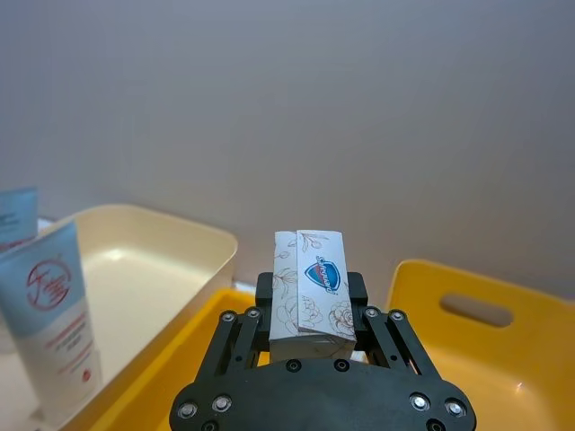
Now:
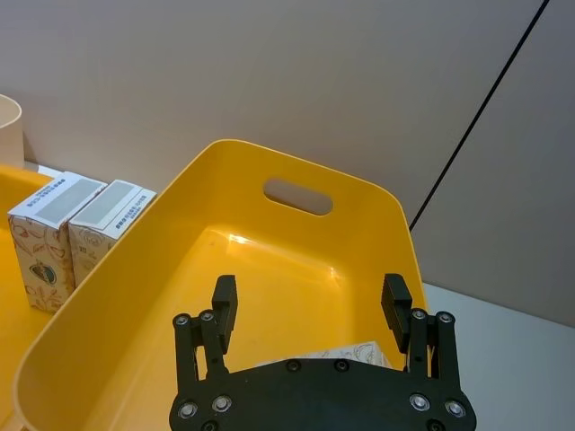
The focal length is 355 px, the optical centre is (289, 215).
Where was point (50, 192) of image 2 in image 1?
hidden
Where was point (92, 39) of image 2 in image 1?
[296, 188]
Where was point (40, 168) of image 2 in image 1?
[237, 284]
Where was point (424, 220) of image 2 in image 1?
out of view
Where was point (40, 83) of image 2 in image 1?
[249, 221]
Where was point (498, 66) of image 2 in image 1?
out of view
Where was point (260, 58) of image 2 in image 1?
[437, 194]
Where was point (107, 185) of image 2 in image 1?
hidden
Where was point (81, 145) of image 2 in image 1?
[272, 266]
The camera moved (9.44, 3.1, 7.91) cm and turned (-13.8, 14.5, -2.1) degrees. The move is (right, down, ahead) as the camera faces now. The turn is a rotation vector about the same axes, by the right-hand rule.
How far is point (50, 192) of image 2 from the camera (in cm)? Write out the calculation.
In image 1: hidden, so can't triangulate
Depth by eye ≈ 25.1 cm
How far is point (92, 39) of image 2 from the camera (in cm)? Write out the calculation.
In image 1: (296, 188)
Lens distortion: small
With the camera's turn undone = (296, 188) rotated by (13.8, -14.5, 2.1) degrees = (205, 95)
Parallax in x = 205 − 92 = 113 px
Pixels from centre = 205 − 289 = -84 px
Depth = (focal length × move right − pixels from centre × move ahead) / parallax = (355 × 9.44 − (-84) × 7.91) / 113 = (3351.2 − (-664.44)) / 113 = 4015.64 / 113 = 35.5 cm
